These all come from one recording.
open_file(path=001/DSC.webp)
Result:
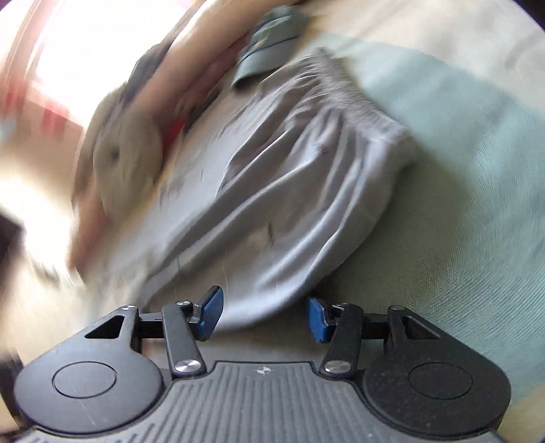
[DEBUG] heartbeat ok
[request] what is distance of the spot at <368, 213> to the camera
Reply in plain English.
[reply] That's 13.2 centimeters.
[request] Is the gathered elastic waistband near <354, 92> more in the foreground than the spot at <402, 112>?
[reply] No
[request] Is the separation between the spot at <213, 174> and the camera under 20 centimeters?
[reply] No
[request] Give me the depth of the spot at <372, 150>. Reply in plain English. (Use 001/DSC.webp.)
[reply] Depth: 13.4 centimeters.
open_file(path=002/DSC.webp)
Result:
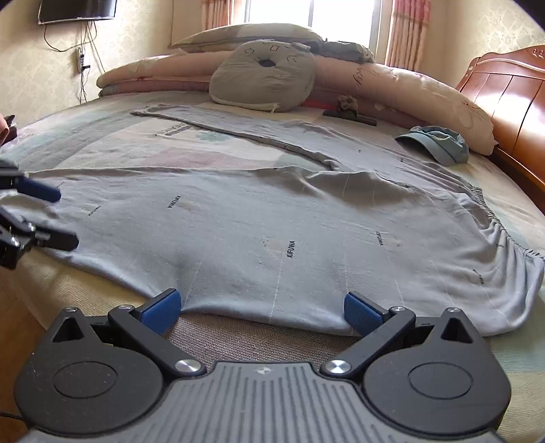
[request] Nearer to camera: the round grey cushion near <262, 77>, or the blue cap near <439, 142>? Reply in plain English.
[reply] It looks like the blue cap is nearer.
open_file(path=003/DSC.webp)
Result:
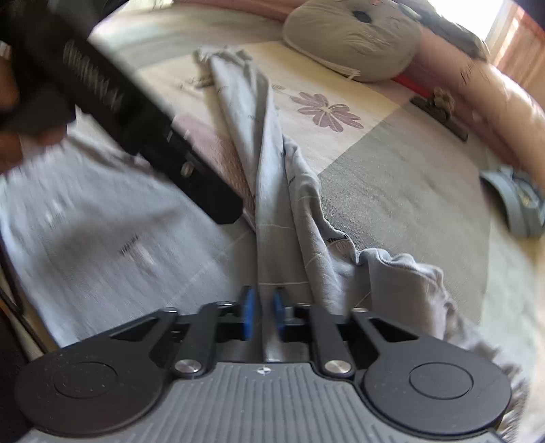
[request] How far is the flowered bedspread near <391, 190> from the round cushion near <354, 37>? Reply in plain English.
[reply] 40.0 centimeters or so.
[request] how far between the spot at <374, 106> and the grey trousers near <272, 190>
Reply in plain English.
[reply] roughly 32.6 centimeters
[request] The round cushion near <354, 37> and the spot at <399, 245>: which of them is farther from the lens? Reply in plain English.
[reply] My answer is the round cushion near <354, 37>.
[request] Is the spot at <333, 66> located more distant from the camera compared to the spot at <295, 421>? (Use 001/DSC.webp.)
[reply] Yes
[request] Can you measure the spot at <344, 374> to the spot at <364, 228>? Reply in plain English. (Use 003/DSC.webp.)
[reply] The distance is about 18.3 centimeters.
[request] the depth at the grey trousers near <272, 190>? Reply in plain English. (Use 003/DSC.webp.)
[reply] I'd estimate 19.5 centimeters.
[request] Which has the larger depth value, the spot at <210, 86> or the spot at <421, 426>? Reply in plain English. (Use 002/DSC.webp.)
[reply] The spot at <210, 86>, by depth.
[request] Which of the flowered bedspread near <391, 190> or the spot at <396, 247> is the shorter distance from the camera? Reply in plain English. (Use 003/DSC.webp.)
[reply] The spot at <396, 247> is nearer the lens.
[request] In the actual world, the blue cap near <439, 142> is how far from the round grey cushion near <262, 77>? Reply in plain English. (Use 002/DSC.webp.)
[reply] Roughly 50.6 centimeters.
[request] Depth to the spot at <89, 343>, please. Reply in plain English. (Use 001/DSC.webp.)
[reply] The depth is 5.7 centimeters.
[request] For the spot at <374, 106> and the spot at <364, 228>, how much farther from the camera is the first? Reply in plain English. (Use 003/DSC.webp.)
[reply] by 15.9 centimeters
